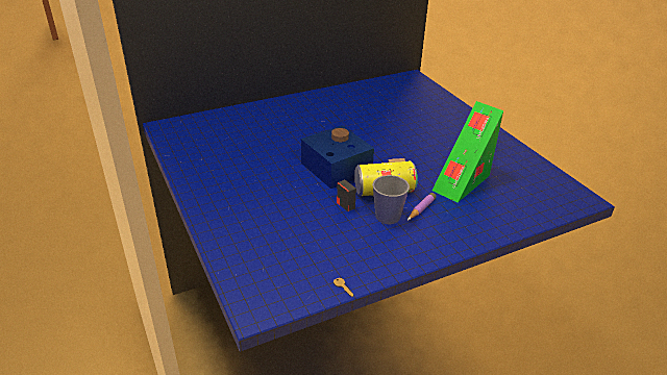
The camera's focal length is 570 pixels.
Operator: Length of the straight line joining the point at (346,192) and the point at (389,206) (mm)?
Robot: 96
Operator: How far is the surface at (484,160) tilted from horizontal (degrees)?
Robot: 88
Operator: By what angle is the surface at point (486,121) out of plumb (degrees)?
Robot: 40
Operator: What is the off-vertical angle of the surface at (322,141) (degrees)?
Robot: 90
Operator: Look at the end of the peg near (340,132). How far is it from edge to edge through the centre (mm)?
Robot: 39
